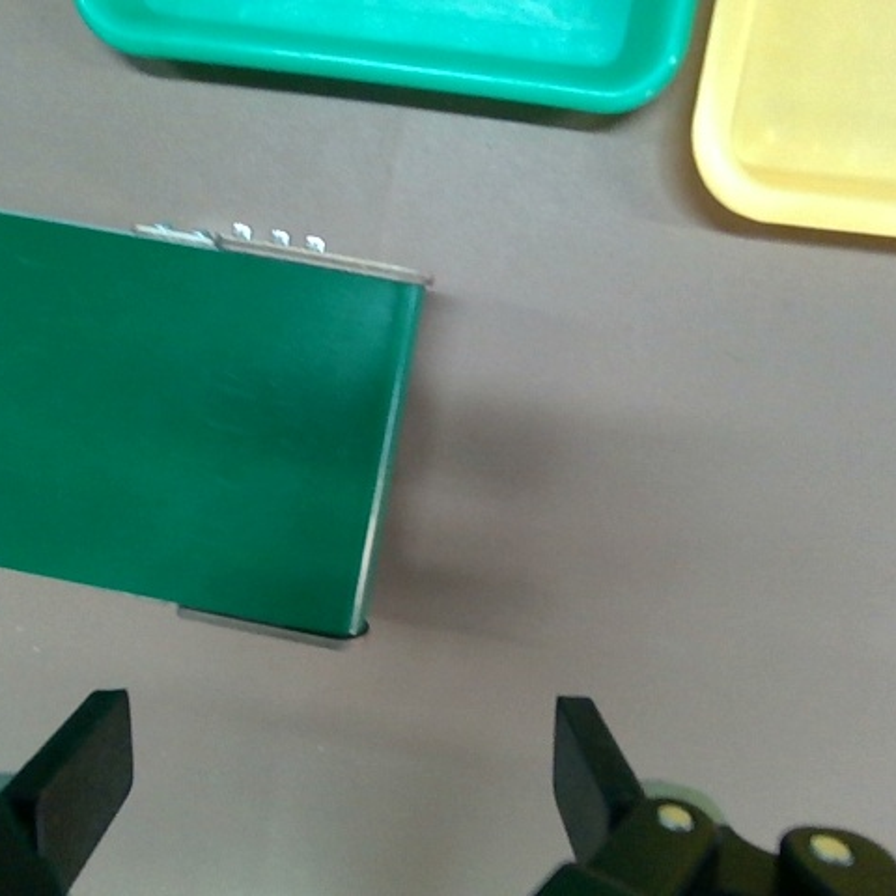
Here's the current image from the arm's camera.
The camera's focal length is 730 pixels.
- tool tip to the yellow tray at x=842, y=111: 31.6 cm
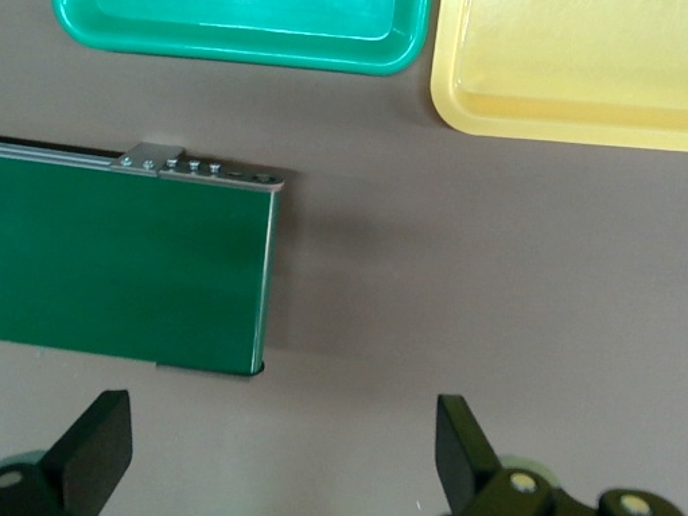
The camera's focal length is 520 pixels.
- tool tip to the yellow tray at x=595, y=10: 34.0 cm
